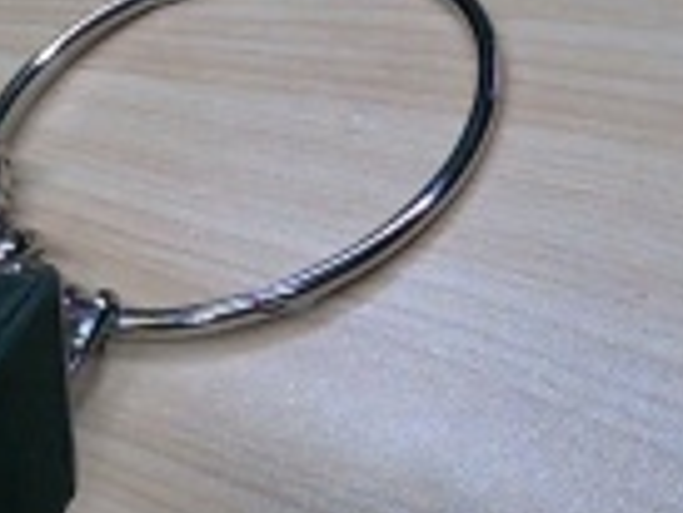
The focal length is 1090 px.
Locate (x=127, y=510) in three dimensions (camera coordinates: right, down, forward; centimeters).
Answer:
(-2.8, 3.3, 13.8)

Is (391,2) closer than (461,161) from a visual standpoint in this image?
No

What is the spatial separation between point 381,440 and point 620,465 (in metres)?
0.03

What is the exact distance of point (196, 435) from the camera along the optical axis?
0.468ft

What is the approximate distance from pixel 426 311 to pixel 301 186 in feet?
0.10

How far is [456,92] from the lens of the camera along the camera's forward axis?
0.17 metres

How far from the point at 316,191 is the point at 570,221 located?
3.9 centimetres

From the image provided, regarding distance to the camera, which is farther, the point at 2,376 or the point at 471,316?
the point at 471,316

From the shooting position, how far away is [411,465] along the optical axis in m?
0.13

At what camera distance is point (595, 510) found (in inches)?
4.81

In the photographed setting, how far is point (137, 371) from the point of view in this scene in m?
0.15

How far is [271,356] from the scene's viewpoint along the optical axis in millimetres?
147

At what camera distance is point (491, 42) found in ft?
0.56

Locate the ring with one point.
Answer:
[291, 127]

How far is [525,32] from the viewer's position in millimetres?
173

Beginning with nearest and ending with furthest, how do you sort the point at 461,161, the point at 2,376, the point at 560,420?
the point at 2,376 → the point at 560,420 → the point at 461,161

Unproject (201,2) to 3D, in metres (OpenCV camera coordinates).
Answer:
(-0.026, -0.047, 0.201)

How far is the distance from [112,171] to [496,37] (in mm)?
66
